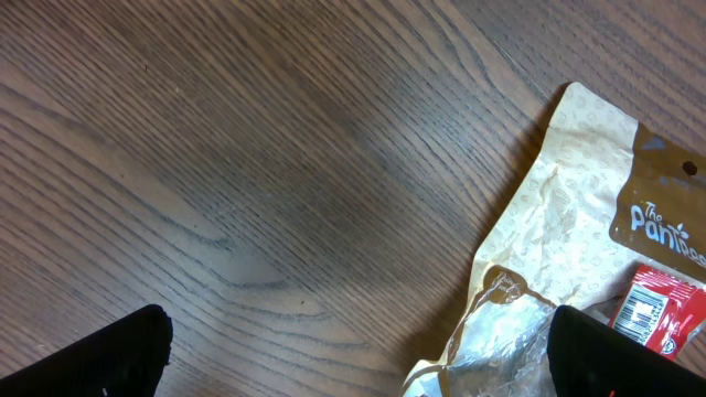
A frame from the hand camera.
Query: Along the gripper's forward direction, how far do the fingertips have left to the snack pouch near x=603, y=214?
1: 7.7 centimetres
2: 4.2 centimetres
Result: 1
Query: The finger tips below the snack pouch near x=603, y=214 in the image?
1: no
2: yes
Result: 2
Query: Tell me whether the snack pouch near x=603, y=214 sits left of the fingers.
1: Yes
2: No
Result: 2
